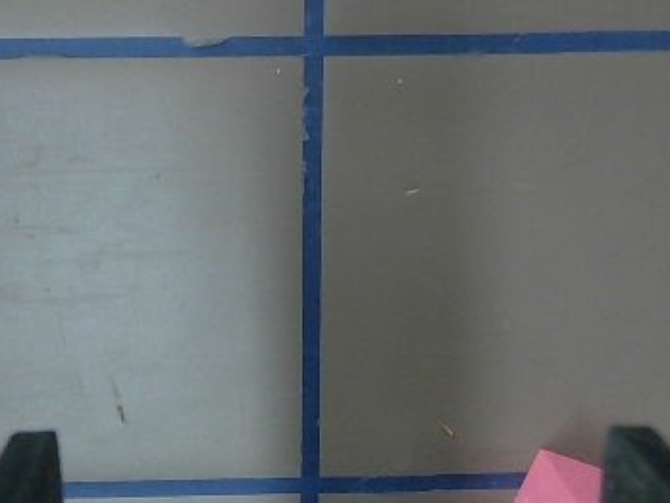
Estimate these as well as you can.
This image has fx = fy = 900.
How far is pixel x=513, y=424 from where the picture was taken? ~49.9 centimeters
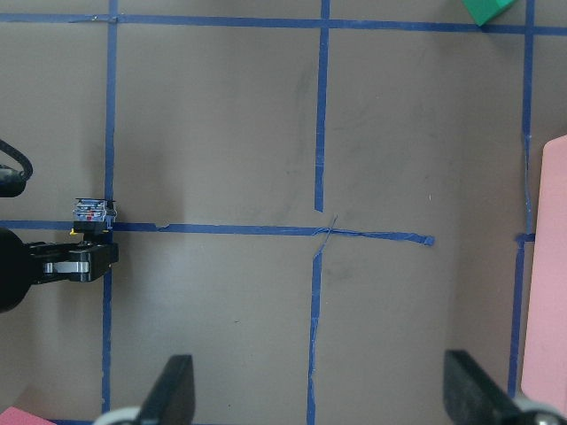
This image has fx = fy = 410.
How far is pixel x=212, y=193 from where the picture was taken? ~47.2 centimeters
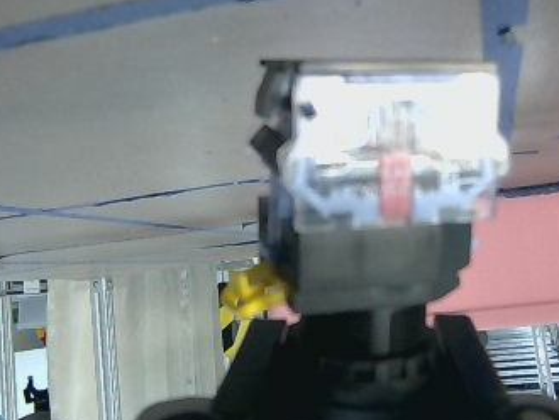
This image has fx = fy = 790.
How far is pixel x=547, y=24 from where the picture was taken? ~18.4 centimeters
